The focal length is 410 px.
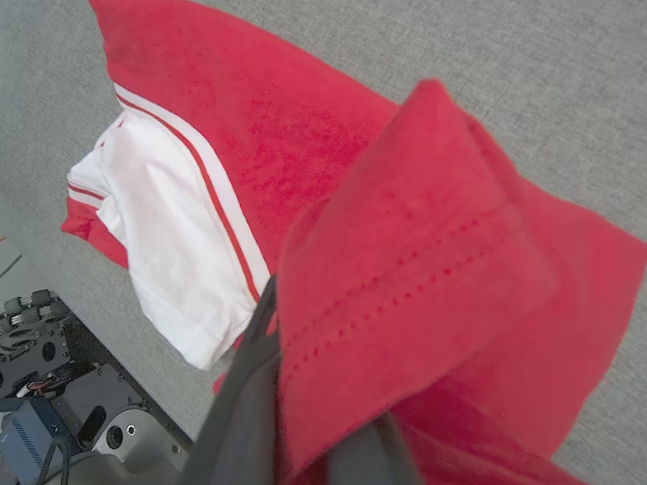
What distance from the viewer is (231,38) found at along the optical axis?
0.674 ft

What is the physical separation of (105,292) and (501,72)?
10.09 inches

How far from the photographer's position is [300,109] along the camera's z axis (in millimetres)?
198

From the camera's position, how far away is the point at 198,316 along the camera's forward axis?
0.671 ft

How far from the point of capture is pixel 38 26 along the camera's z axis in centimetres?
28.8

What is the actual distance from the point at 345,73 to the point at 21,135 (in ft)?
0.843

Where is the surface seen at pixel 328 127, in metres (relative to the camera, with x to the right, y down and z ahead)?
(0.002, -0.055, 0.195)

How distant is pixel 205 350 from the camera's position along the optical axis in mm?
203

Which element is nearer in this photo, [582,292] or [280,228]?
[582,292]

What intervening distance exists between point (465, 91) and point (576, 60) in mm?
45

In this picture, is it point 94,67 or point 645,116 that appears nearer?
point 645,116

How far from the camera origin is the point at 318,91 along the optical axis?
198 mm

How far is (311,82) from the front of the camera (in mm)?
199

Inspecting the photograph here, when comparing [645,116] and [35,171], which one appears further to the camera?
[35,171]

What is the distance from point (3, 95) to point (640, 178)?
1.356 feet

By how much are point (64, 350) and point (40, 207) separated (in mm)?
292

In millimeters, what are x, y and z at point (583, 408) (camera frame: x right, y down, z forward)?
(102, 65, 166)

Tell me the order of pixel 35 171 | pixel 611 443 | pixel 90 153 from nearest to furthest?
pixel 611 443 < pixel 90 153 < pixel 35 171

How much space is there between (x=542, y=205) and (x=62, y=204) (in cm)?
29.0

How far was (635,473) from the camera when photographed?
15.9cm

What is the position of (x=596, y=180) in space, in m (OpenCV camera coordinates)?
(0.109, -0.025, 0.171)

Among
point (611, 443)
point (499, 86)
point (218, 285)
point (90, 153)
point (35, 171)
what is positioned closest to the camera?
point (611, 443)

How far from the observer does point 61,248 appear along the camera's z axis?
0.270 metres
